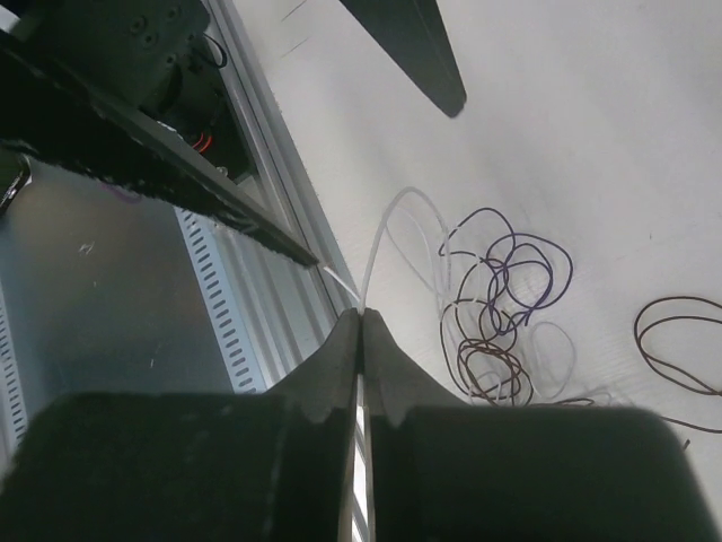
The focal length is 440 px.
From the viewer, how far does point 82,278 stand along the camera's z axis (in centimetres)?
55.5

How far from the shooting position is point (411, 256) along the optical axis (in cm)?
39.2

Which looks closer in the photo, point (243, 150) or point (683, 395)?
point (683, 395)

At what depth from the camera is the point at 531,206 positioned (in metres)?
0.358

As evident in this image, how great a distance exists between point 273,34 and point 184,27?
0.393 m

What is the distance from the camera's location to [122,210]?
1.773ft

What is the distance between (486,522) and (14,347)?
0.753 meters

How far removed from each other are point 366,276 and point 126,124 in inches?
12.23

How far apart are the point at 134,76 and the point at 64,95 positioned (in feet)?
0.134

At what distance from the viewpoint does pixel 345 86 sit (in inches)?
17.16

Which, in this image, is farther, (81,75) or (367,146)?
(367,146)

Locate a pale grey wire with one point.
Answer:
[376,250]

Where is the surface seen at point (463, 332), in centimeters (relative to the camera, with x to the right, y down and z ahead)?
(7.9, 5.3, 36.5)

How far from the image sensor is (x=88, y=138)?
98 millimetres

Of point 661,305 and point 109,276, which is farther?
point 109,276

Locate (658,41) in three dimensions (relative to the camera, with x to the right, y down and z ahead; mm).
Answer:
(220, -171, 337)

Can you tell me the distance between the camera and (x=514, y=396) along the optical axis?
0.342 meters

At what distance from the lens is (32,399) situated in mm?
568
